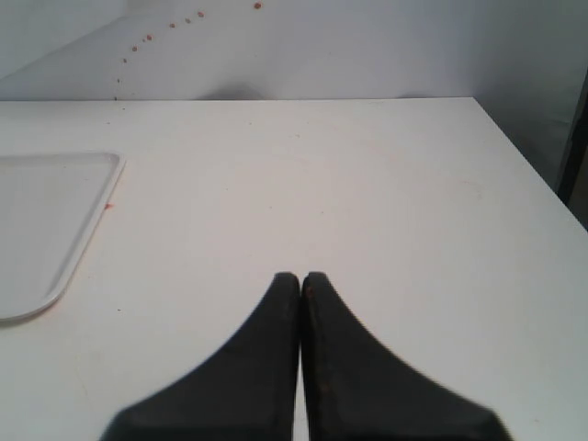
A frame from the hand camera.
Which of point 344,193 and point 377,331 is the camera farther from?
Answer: Point 344,193
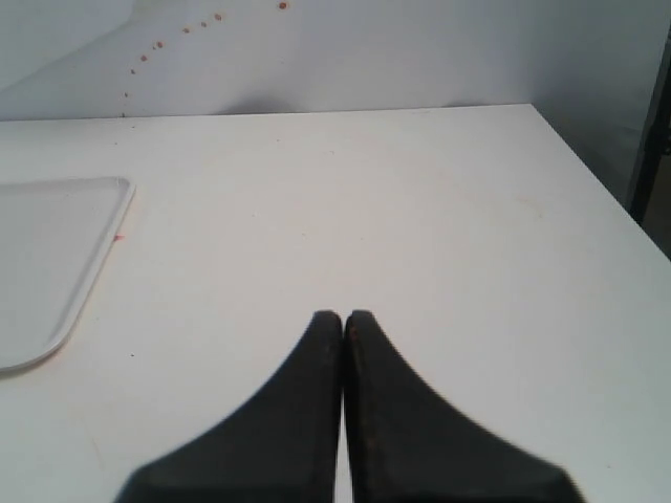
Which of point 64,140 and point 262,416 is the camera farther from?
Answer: Point 64,140
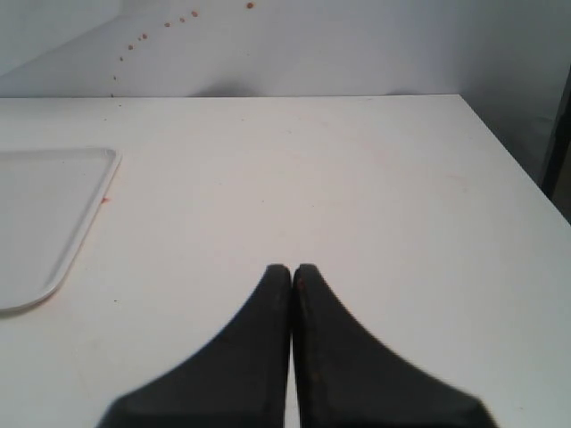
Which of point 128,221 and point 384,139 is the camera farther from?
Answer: Point 384,139
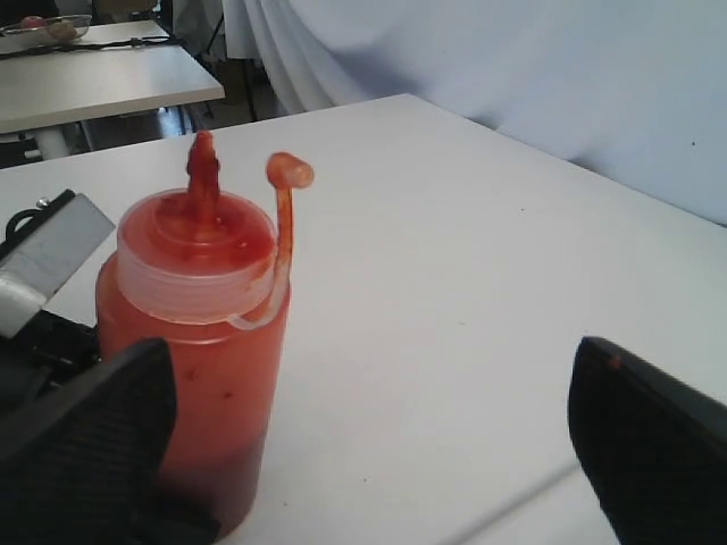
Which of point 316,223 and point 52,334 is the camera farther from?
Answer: Point 316,223
